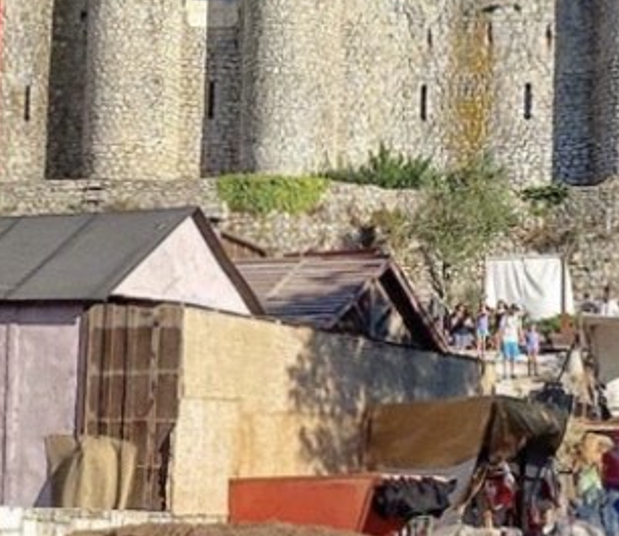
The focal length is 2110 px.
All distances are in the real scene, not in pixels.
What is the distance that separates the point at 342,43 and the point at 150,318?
2675cm

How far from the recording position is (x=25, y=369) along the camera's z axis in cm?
2037

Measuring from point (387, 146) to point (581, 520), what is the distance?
25.6 metres

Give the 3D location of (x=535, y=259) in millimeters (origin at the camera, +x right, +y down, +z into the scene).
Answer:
(4247, -145, 40194)

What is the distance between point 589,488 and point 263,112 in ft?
74.1

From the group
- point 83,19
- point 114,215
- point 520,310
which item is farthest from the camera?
point 83,19

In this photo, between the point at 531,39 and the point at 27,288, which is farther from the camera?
the point at 531,39

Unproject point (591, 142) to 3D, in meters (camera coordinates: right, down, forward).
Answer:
(5.82, -2.58, 44.23)

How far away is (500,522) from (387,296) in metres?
5.05

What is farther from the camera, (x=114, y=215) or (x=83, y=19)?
(x=83, y=19)

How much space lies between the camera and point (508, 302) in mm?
39841

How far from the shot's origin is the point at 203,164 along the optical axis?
1811 inches

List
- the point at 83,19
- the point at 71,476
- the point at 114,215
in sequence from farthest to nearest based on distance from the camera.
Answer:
the point at 83,19, the point at 114,215, the point at 71,476

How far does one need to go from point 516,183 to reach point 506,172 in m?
0.39

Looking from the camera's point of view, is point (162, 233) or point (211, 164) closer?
point (162, 233)

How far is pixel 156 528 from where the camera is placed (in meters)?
15.3

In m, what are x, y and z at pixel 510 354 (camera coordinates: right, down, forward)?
(3.17, 1.38, 33.50)

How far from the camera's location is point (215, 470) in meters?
19.9

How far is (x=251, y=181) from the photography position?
41964 mm

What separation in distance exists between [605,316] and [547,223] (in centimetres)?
729

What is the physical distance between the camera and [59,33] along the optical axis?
46584mm

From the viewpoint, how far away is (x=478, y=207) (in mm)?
41167

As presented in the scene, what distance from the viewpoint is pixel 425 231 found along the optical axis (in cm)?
4115
